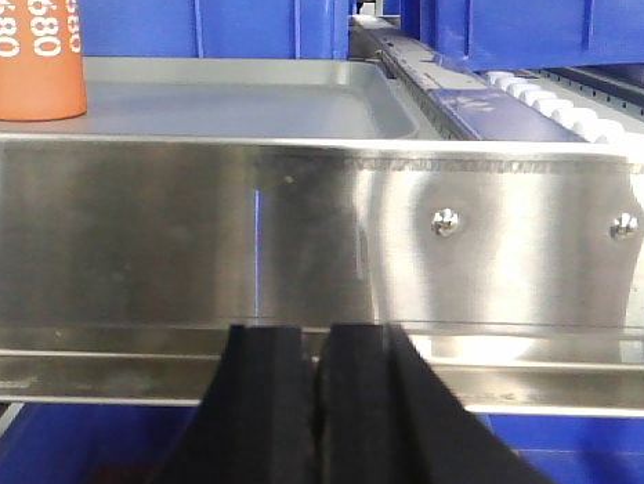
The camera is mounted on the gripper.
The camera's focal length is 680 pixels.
In this image, the depth of the point at (282, 313) is roughly 24 cm.
The point at (524, 209) is at a depth of 22 cm.
The vector from the point at (524, 209) to the point at (282, 313) has a length of 9 cm.
Of the point at (436, 477) and the point at (585, 332), the shallower in depth is the point at (436, 477).
The image puts the point at (473, 44) at a depth of 59 cm.
The range from the camera to the point at (492, 138) is 23 cm.
From the lens, the point at (351, 212) is about 22 cm away.
Straight-line distance, the point at (473, 44) to the point at (492, 138): 40 cm.
